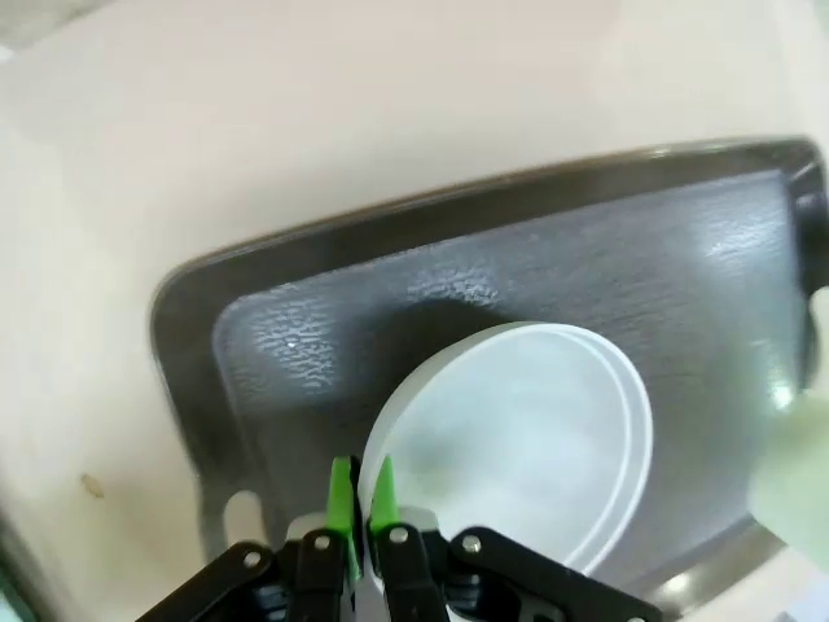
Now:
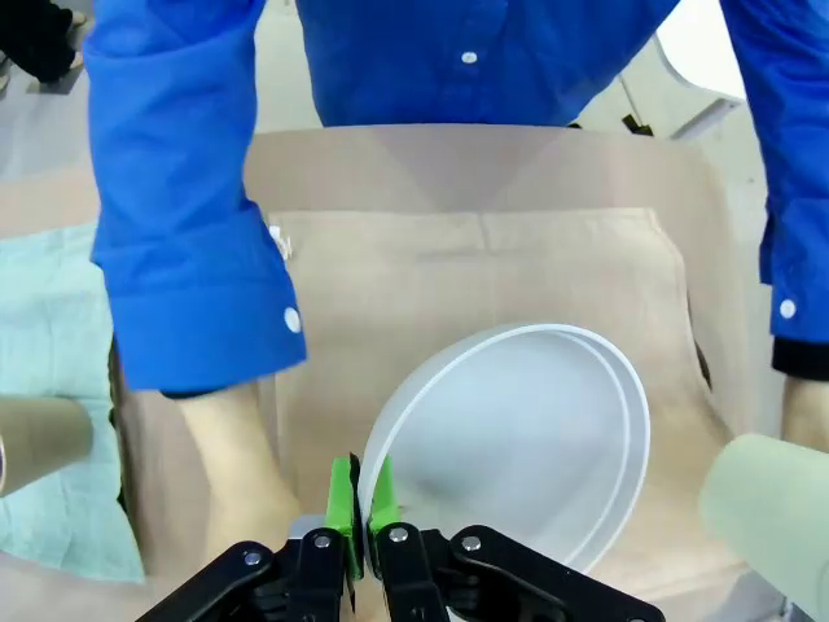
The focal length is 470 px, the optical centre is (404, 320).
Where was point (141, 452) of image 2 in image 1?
[48, 593]
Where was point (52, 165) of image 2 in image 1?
out of view
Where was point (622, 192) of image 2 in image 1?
[714, 33]
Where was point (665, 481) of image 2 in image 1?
[797, 469]
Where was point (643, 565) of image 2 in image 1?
[760, 568]
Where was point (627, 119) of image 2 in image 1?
out of view
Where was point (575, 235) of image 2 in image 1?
[668, 104]
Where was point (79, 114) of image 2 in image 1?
out of view
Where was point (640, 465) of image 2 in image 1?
moved
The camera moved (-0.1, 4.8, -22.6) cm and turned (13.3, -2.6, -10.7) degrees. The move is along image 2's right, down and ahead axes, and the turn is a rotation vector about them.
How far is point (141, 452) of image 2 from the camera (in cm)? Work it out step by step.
Match in image 1: (48, 593)
Lens distortion: too large to triangulate
Depth ~ 40.1 cm
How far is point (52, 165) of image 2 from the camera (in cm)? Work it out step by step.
Match in image 1: out of view, so can't triangulate
Depth ~ 125.3 cm
